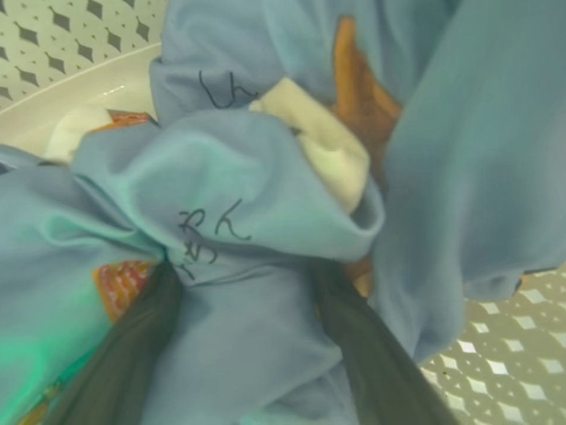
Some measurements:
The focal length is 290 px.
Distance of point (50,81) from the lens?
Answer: Approximately 12.7 centimetres.
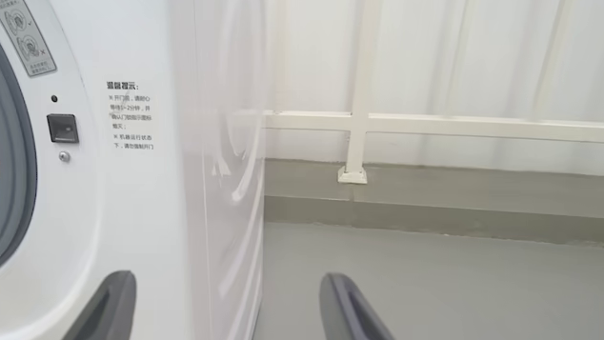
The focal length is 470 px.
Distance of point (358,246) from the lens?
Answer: Approximately 114.6 centimetres.
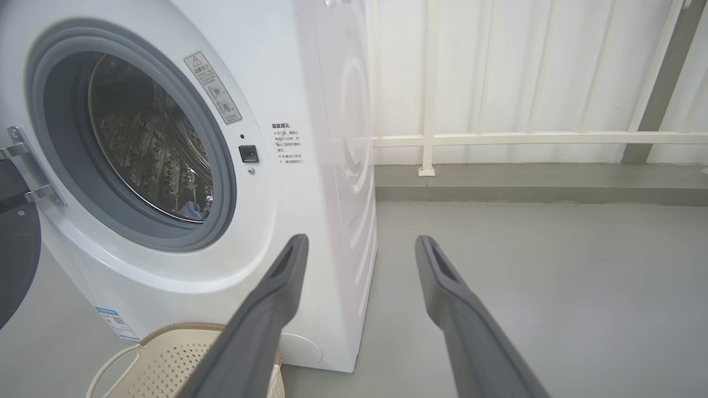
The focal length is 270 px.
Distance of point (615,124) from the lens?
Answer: Approximately 105.8 centimetres.
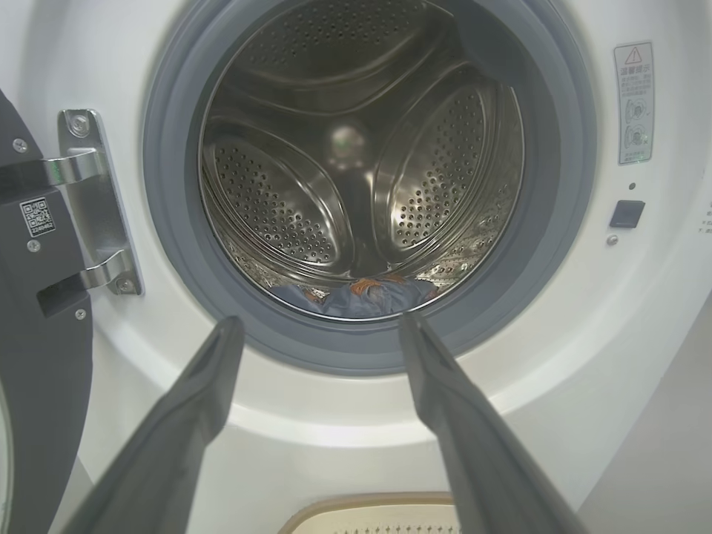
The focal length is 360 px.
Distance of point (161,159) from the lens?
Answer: Approximately 25.3 centimetres.
